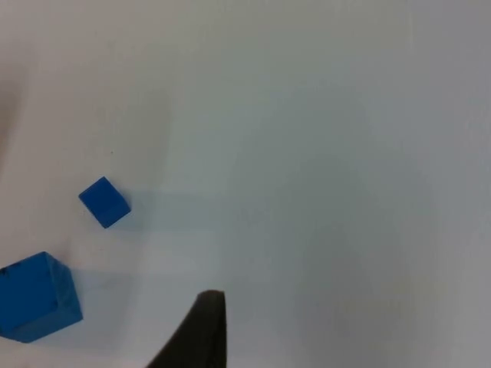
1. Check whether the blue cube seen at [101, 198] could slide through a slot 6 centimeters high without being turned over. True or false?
True.
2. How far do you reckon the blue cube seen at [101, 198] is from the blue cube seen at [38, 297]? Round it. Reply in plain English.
I get 10 centimeters.
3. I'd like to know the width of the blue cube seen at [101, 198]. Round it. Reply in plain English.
Around 3 centimeters, I'd say.
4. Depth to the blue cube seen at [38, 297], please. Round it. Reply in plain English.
The camera is 36 centimeters from the blue cube seen at [38, 297].
